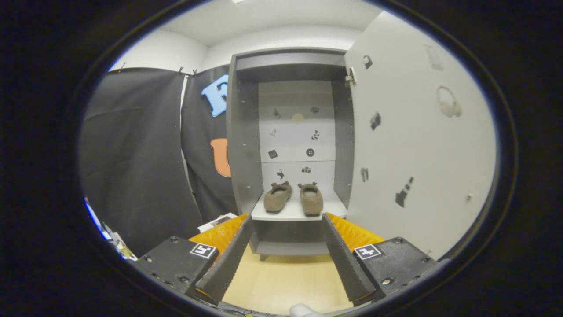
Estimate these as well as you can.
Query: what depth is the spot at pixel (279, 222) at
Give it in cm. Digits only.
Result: 68.9
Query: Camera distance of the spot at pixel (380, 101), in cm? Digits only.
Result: 21.7
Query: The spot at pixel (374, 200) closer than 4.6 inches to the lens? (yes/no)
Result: no
